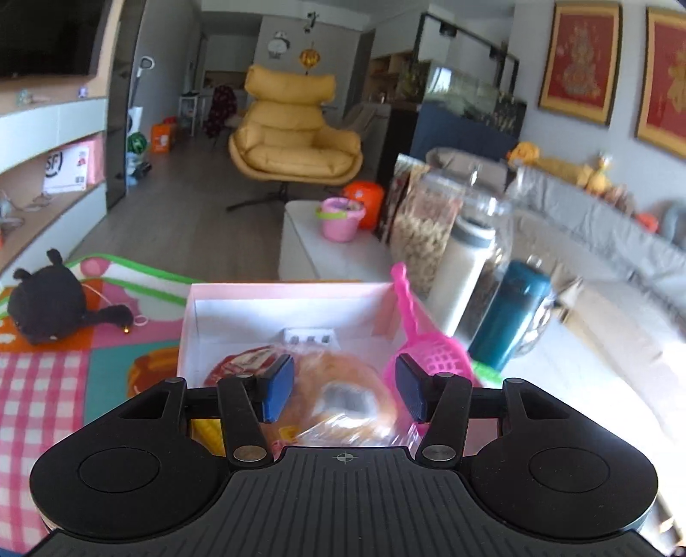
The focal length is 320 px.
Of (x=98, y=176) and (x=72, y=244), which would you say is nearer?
(x=72, y=244)

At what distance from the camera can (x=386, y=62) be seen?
3.644m

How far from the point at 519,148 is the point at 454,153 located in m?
0.686

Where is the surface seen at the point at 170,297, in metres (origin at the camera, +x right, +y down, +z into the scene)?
(-0.190, 0.017, 0.317)

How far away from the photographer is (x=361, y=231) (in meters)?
0.921

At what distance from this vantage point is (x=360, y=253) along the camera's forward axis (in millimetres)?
801

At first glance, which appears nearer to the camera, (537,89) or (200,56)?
(537,89)

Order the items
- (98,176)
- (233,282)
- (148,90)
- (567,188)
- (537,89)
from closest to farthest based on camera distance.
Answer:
(233,282), (98,176), (567,188), (537,89), (148,90)

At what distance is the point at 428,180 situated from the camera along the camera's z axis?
0.641 m

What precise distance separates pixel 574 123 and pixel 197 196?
9.042ft

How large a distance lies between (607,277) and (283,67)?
5183 mm

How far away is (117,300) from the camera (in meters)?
0.288

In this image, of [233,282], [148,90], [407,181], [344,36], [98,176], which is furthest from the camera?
[344,36]

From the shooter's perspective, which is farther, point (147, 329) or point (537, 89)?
point (537, 89)

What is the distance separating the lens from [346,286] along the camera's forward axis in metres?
0.284

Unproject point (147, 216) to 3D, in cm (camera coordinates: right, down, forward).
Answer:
(-121.1, -41.1, 169.2)

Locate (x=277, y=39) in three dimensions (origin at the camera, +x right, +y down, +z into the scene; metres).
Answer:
(-1.060, -3.911, 3.987)

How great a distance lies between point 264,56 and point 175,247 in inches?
174.01

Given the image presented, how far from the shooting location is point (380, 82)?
3.905 metres

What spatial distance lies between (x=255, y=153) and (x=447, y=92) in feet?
4.512

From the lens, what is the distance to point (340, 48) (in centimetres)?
422.2

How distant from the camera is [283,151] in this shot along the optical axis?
1575 millimetres

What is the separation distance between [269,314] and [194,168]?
3073 millimetres
